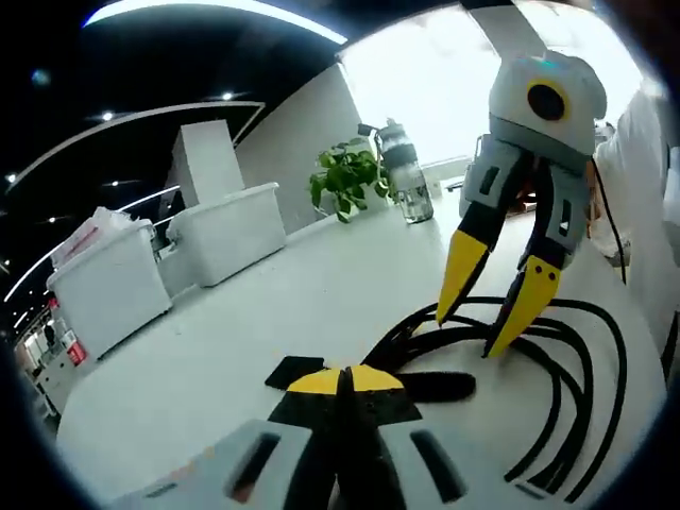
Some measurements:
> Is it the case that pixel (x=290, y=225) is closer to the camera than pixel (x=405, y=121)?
No.
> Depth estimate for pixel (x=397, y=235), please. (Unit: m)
The photo places pixel (x=397, y=235) at a depth of 0.42 m.
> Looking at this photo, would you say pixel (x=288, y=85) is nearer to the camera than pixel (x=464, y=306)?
No.
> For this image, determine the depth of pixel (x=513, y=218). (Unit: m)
In camera coordinates, pixel (x=513, y=218) has a depth of 0.29 m.
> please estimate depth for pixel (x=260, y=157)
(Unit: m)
In camera coordinates, pixel (x=260, y=157) has a depth of 3.39 m.
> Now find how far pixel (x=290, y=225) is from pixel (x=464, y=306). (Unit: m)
Measured in 3D, the distance from pixel (x=464, y=306) to pixel (x=290, y=225) is 3.62 m.
